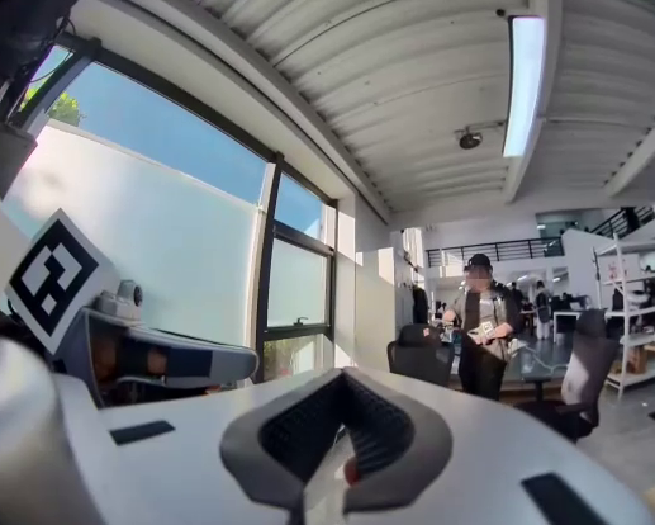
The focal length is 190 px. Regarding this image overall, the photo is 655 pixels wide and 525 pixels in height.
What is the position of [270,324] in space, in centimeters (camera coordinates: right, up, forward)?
(-43.8, -46.2, 139.1)

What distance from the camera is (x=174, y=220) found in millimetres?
950

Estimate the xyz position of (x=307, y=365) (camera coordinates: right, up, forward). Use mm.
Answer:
(-212, -1004, 1719)

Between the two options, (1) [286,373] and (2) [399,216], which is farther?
(2) [399,216]

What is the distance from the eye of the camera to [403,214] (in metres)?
2.775

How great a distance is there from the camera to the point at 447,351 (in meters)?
1.097

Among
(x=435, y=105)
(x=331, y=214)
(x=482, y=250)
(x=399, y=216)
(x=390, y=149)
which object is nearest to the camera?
(x=435, y=105)

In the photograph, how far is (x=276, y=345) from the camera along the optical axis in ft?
4.780

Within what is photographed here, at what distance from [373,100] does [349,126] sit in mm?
320

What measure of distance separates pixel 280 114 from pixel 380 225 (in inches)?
75.10

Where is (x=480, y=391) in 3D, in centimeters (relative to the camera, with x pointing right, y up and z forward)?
(121.0, -103.1, 105.3)

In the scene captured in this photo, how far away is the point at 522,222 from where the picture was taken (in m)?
3.941

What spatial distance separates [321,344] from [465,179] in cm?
255.8

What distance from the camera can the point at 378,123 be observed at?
1422mm

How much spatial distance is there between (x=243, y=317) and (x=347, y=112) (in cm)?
177.7

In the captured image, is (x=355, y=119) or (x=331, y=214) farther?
(x=331, y=214)

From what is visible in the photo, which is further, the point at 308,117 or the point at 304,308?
the point at 304,308

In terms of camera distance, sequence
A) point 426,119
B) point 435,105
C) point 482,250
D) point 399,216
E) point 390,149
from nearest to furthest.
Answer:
1. point 435,105
2. point 426,119
3. point 390,149
4. point 399,216
5. point 482,250

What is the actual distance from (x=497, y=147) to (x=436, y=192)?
0.965 metres

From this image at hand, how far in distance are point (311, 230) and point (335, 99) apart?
3.927 ft

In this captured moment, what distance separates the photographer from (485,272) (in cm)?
118.6

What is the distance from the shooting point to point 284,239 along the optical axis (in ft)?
5.082

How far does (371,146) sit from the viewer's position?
1694 millimetres
